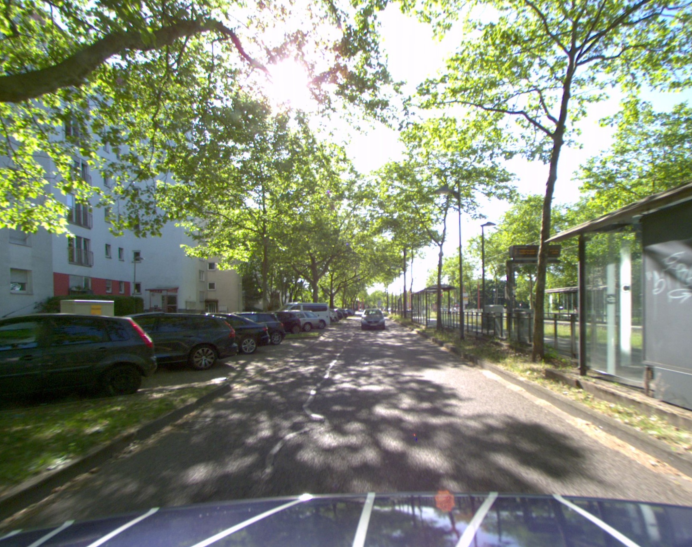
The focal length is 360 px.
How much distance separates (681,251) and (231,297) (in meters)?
52.1

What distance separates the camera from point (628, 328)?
548 centimetres

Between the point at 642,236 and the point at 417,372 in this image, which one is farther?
the point at 417,372

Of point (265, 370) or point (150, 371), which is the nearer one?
point (150, 371)

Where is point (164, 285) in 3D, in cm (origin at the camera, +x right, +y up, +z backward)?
(-1565, -120, -3277)

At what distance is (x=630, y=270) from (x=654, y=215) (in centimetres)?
201

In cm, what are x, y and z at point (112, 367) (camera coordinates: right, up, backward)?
(-395, -163, -631)

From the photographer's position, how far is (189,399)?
653 centimetres

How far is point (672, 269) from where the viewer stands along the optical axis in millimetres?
3803

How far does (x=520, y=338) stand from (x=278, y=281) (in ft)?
141

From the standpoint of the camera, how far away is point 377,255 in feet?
136

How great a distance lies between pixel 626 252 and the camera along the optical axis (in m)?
5.60

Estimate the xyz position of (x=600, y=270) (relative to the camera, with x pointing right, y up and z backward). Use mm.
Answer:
(30991, 267, -42091)

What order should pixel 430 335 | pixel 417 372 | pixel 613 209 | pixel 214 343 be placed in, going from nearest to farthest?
pixel 417 372
pixel 214 343
pixel 430 335
pixel 613 209

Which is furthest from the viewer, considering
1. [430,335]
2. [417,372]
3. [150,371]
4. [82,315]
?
[430,335]

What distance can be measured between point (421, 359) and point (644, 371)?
735cm

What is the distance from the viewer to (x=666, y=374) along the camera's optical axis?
3738 mm

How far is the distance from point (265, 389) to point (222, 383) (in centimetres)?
120

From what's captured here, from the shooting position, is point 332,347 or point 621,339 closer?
point 621,339

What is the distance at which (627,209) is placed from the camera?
2231 cm

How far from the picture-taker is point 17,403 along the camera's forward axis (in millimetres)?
5575

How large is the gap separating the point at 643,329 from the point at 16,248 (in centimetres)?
2789

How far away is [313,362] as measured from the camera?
11400mm
